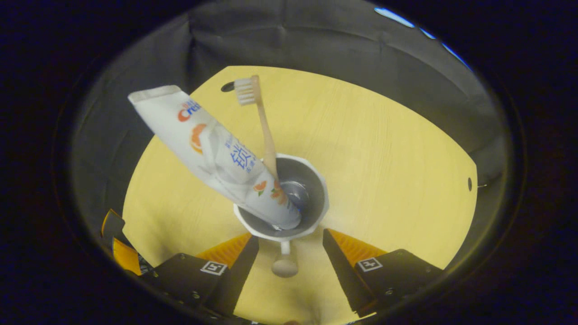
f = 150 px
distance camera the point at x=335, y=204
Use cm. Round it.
Around 21 cm.
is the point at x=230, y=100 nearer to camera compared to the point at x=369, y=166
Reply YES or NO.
NO.
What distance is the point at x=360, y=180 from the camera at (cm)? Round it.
Around 22 cm.
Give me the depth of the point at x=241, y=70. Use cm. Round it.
Around 34 cm.
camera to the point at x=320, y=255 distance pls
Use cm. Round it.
Around 18 cm.
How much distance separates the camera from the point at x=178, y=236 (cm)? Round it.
Around 19 cm.
